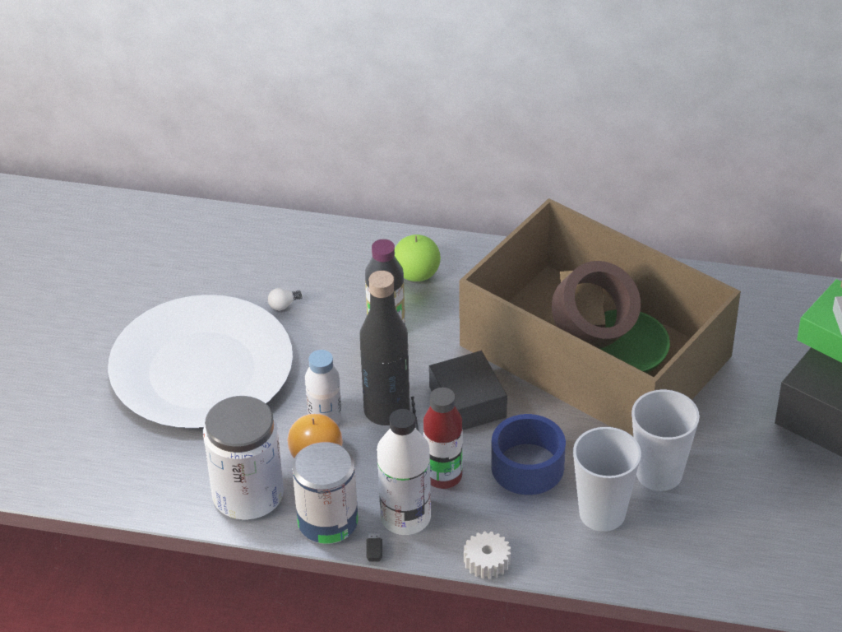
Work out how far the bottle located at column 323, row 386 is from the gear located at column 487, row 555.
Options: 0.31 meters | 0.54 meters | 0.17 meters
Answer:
0.31 meters
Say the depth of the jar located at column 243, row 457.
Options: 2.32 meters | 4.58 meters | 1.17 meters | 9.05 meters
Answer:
2.32 meters
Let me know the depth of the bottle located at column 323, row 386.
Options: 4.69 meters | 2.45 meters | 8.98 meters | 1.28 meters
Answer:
2.45 meters
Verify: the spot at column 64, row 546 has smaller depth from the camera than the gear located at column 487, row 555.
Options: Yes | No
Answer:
No
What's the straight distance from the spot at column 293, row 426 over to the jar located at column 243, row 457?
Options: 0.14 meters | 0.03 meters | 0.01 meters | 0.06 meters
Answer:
0.14 meters
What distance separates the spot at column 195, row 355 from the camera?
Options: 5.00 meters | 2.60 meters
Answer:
2.60 meters
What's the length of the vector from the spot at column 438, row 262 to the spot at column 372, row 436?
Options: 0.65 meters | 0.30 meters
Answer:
0.30 meters
